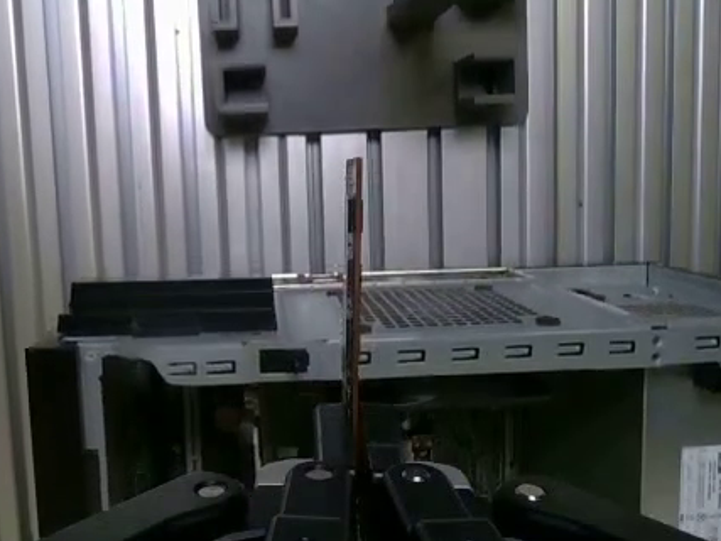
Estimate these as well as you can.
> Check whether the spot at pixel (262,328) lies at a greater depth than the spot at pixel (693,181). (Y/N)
N
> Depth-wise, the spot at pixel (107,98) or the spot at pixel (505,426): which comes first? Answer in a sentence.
Between the spot at pixel (505,426) and the spot at pixel (107,98), the nearer to the camera turns out to be the spot at pixel (107,98).
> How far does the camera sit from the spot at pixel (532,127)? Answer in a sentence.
The spot at pixel (532,127) lies at roughly 44cm from the camera.
